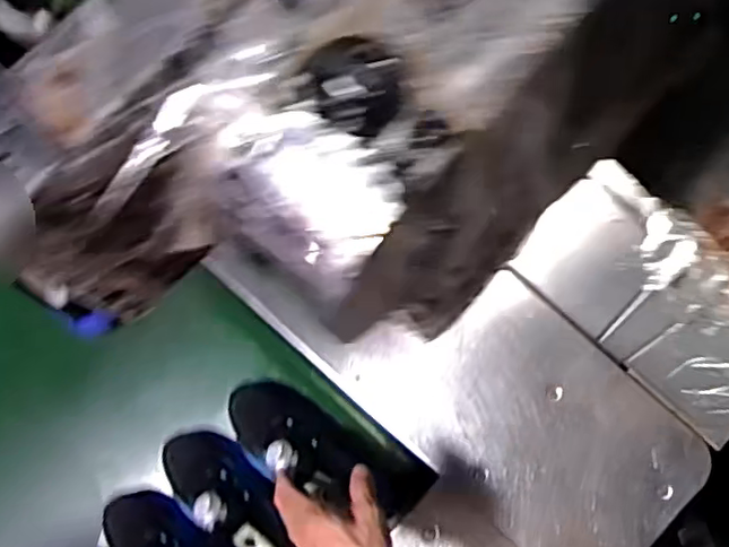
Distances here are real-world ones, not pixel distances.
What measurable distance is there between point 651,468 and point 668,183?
0.460 meters

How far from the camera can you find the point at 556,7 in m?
0.218

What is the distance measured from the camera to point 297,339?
86.6 centimetres

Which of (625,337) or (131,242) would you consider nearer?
(131,242)

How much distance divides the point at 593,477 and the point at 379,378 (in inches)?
11.00

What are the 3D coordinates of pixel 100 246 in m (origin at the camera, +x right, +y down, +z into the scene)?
(-0.083, -0.007, 0.254)

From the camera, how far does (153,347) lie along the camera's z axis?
91.9 cm

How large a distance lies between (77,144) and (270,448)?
1.817 ft

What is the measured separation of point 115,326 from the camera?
0.902m

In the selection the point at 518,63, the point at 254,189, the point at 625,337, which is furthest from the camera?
the point at 625,337

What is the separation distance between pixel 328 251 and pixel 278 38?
0.217 ft

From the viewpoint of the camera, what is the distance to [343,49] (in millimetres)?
229

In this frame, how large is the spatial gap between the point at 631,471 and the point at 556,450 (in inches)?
3.61

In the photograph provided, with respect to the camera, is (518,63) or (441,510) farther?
(441,510)

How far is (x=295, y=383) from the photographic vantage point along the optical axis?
884 mm

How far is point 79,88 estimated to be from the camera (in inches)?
9.38

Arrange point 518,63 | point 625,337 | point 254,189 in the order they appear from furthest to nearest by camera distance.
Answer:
point 625,337 > point 254,189 > point 518,63

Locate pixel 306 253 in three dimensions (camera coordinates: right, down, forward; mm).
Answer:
(-17, -6, 237)

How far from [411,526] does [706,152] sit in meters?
0.540

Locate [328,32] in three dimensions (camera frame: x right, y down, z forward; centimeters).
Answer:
(-0.9, -7.3, 22.9)

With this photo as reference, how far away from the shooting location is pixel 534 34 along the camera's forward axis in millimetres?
217

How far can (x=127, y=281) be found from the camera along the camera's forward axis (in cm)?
29.0

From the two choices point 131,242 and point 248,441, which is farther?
point 248,441
